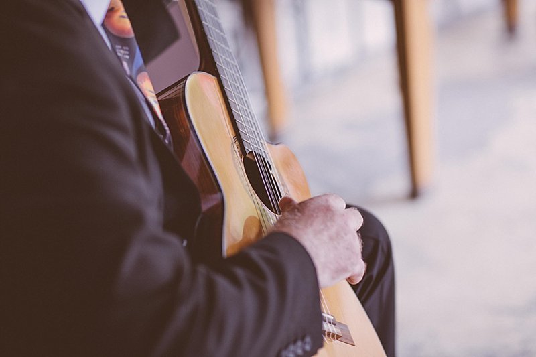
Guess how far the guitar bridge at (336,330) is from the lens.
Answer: Roughly 114.3 cm.
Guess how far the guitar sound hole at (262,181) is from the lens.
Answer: Roughly 115.2 cm.
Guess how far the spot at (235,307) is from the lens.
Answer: Roughly 92.8 cm.
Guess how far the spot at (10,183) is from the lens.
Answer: Roughly 85.3 cm.
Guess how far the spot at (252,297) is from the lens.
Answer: Roughly 94.2 cm.
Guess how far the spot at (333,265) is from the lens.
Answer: Roughly 102.4 cm.
